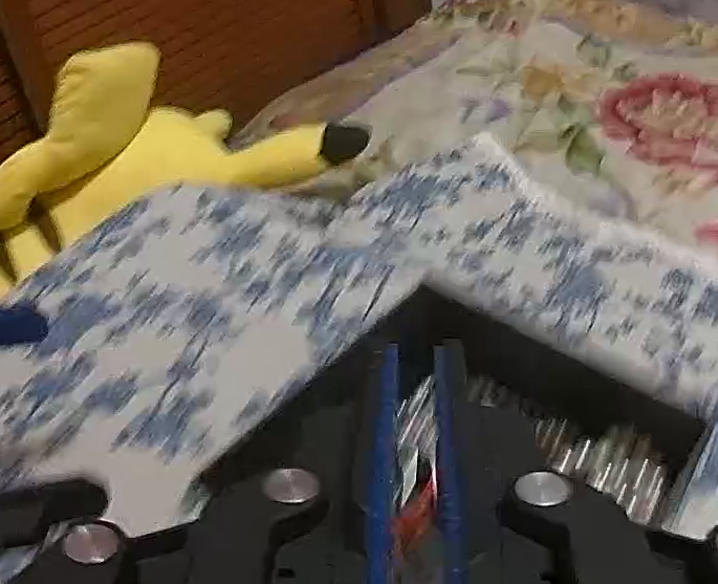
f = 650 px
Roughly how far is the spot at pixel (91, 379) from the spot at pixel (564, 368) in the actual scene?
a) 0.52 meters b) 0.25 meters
b
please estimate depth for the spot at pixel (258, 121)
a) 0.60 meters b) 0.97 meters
b
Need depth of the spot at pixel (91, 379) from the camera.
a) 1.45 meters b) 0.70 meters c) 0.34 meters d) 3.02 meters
c
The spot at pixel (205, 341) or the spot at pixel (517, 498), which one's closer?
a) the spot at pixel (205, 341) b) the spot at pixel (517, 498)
b
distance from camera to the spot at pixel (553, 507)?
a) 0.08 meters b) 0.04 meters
a
